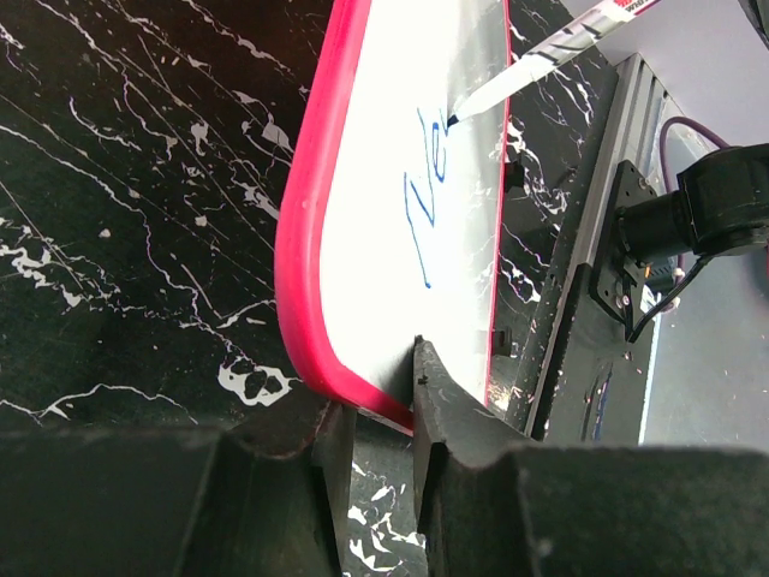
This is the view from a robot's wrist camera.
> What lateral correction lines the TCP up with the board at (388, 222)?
Just about 0.1 inches to the right.
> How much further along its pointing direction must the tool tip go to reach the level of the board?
Roughly 0.2 inches ahead of the tips.
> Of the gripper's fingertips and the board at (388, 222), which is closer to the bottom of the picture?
The gripper's fingertips are nearer the bottom of the picture than the board at (388, 222).
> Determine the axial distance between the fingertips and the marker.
Around 3.4 inches forward.
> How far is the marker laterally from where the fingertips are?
Just about 1.7 inches to the right.
